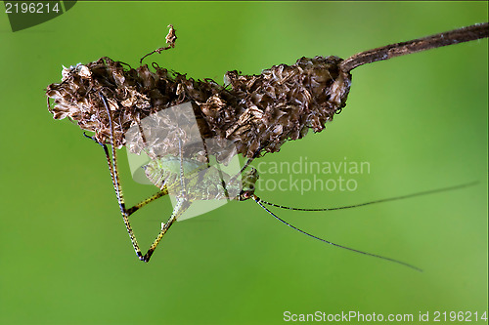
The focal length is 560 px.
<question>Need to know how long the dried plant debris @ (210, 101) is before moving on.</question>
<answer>About 37 mm</answer>
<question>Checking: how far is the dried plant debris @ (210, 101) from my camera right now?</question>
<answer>About 69 mm</answer>
